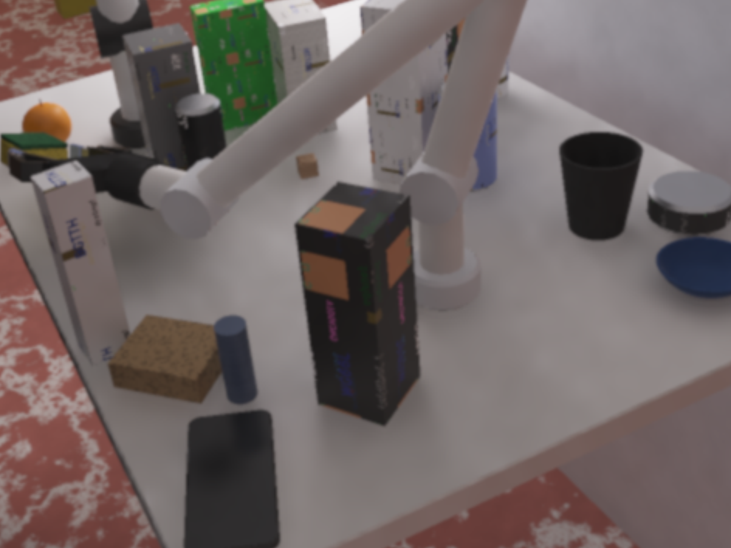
Query: is the box at (360, 299) further away than 600 millimeters from cam
Yes or no?
Result: yes
Query: Compute the depth of point (126, 265) in camera coordinates.
Result: around 1134 millimeters
Query: Which one's further back, the phone at (231, 486) or point (403, 143)?
Result: point (403, 143)
Query: Depth to the cylinder at (236, 359), please.
Result: around 901 millimeters
Query: Could you check if point (516, 115) is closer to the camera than 3000 millimeters? Yes or no?
Result: yes
